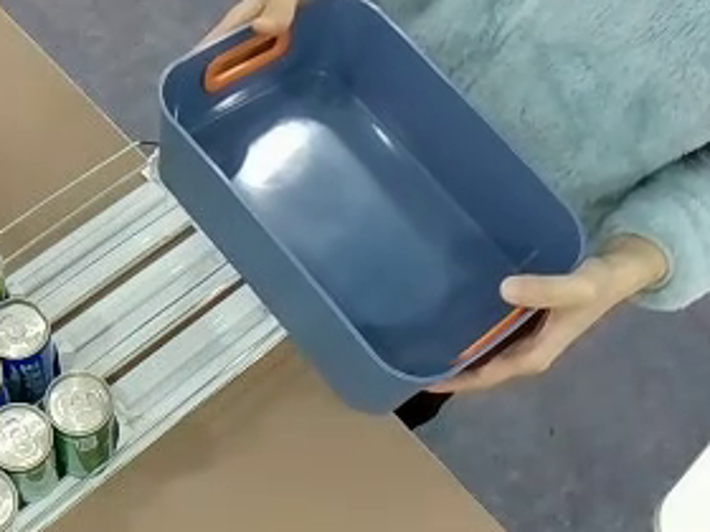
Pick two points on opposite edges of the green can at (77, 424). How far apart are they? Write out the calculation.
Actual span ≈ 4.8 cm
Edges: (53, 430), (115, 415)
Span in the image = √((115 − 53)² + (430 − 415)²) = 64 px
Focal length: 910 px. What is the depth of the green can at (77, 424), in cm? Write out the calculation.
Distance from the camera = focal length × actual span ÷ span in the image = 910 × 4.8 ÷ 64 = 68.2 cm
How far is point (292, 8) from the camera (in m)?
0.663
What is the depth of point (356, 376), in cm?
61.0
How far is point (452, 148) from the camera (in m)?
0.683
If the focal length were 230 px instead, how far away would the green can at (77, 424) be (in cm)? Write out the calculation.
Distance from the camera = focal length × actual span ÷ span in the image = 230 × 4.8 ÷ 64 = 17.2 cm
